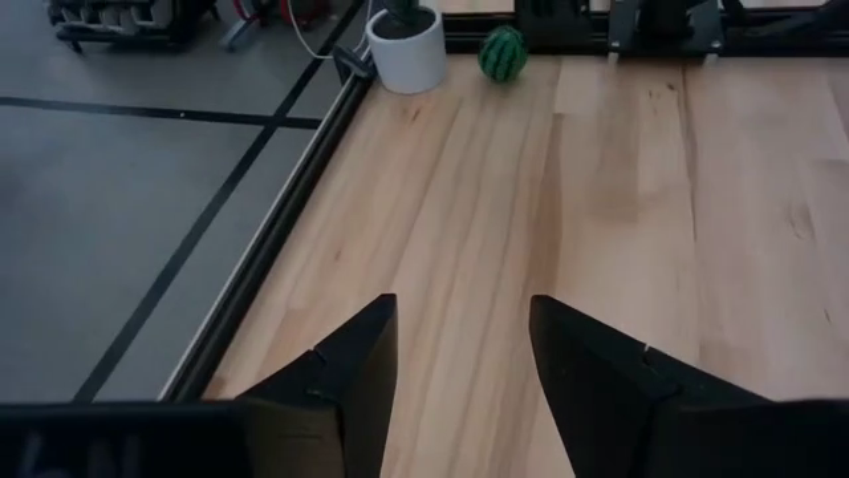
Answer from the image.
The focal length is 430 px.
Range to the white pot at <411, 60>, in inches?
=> The depth is 20.7 inches.
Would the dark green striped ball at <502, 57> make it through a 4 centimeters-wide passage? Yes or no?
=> no
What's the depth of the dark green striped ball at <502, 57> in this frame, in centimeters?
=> Approximately 51.3 centimeters.
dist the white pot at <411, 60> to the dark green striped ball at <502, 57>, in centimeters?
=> I'd say 10.9 centimeters.
